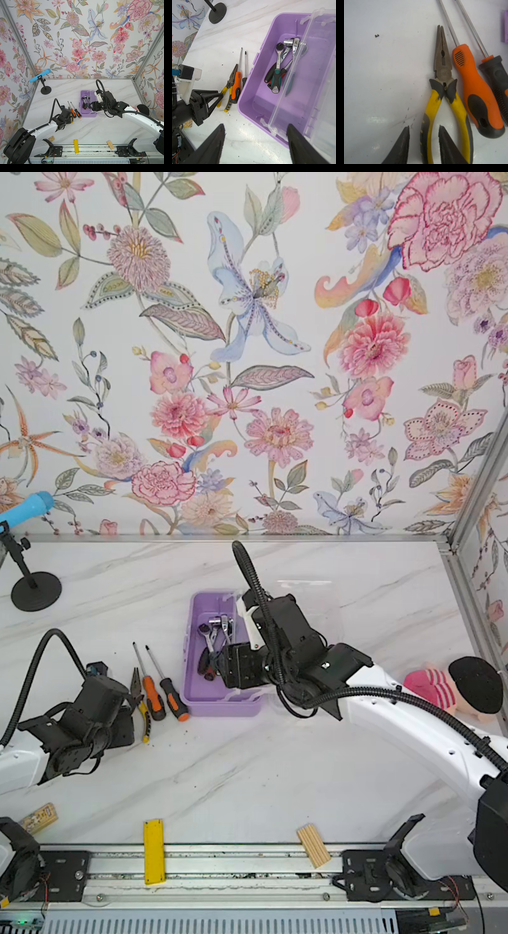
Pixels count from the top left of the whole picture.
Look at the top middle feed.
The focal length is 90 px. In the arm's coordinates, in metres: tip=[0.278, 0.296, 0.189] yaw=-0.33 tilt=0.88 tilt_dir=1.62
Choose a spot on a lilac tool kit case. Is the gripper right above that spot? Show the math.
Lilac tool kit case: at (259, 99)
Where the gripper would land: (272, 121)
Error right in the image ≈ -0.060 m
Error up in the image ≈ 0.050 m
Image right, in the arm's axes = (cos(yaw), sin(yaw)) = (cos(-0.33), sin(-0.33)) = (0.946, -0.324)
Image up, in the arm's axes = (-sin(yaw), cos(yaw)) = (0.324, 0.946)
Move = error right × image right + error up × image up = -0.060 × (0.946, -0.324) + 0.050 × (0.324, 0.946) = (-0.041, 0.067) m
Goal = tip + move = (0.278, 0.296) + (-0.041, 0.067) = (0.237, 0.363) m
Length of the move = √((-0.041)² + 0.067²) = 0.079 m
Lined up (within 0.02 m)? 0.079 ≥ 0.02, so no
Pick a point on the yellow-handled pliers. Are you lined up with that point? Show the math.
Yellow-handled pliers: at (234, 71)
Where the gripper would land: (272, 121)
Error right in the image ≈ -0.151 m
Error up in the image ≈ 0.150 m
Image right, in the arm's axes = (cos(yaw), sin(yaw)) = (cos(-0.33), sin(-0.33)) = (0.946, -0.324)
Image up, in the arm's axes = (-sin(yaw), cos(yaw)) = (0.324, 0.946)
Move = error right × image right + error up × image up = -0.151 × (0.946, -0.324) + 0.150 × (0.324, 0.946) = (-0.094, 0.191) m
Goal = tip + move = (0.278, 0.296) + (-0.094, 0.191) = (0.184, 0.487) m
Length of the move = √((-0.094)² + 0.191²) = 0.213 m
Lined up (within 0.02 m)? 0.213 ≥ 0.02, so no
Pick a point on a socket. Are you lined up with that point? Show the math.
Socket: at (288, 42)
Where the gripper would land: (272, 121)
Error right in the image ≈ 0.044 m
Error up in the image ≈ 0.185 m
Image right, in the arm's axes = (cos(yaw), sin(yaw)) = (cos(-0.33), sin(-0.33)) = (0.946, -0.324)
Image up, in the arm's axes = (-sin(yaw), cos(yaw)) = (0.324, 0.946)
Move = error right × image right + error up × image up = 0.044 × (0.946, -0.324) + 0.185 × (0.324, 0.946) = (0.102, 0.161) m
Goal = tip + move = (0.278, 0.296) + (0.102, 0.161) = (0.380, 0.457) m
Length of the move = √(0.102² + 0.161²) = 0.191 m
Lined up (within 0.02 m)? 0.191 ≥ 0.02, so no
